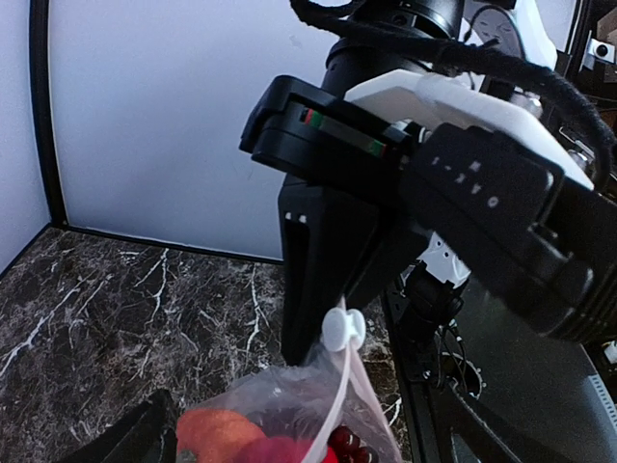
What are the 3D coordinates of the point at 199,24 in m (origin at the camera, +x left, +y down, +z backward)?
(0.167, -0.343, -0.453)

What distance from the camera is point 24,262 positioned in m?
0.478

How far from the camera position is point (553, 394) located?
42.5cm

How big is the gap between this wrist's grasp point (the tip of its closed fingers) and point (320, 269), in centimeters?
4.7

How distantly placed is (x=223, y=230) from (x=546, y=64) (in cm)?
61.7

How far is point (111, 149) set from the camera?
0.569 meters

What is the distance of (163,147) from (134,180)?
103mm

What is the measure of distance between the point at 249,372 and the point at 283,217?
1.122 feet

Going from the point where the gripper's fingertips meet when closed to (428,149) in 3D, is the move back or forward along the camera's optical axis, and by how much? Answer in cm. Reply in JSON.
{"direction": "back", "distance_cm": 2.6}

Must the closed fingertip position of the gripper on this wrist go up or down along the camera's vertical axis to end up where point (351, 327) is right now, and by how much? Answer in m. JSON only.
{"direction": "up", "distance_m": 0.021}

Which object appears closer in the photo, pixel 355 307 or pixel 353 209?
pixel 353 209

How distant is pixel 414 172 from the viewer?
70mm

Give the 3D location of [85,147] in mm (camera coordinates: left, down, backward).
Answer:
(439, -175, -561)

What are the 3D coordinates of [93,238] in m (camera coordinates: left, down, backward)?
(0.419, 0.011, -0.579)

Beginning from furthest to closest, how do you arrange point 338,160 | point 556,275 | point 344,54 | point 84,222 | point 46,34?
point 84,222, point 46,34, point 344,54, point 338,160, point 556,275

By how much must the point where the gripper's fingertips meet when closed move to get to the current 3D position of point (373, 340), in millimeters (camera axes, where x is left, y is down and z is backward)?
(-115, 117, -412)

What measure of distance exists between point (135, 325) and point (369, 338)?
365mm

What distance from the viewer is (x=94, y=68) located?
0.477 meters

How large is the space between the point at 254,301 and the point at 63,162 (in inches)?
20.18

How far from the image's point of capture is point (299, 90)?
0.316 ft

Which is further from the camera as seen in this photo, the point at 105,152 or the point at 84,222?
the point at 84,222

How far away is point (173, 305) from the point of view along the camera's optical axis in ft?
1.615

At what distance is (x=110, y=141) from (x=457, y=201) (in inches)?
26.25

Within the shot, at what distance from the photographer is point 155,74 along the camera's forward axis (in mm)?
495

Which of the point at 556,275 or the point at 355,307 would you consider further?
the point at 355,307

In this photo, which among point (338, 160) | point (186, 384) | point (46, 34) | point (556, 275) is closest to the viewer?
point (556, 275)

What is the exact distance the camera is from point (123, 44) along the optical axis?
0.460m
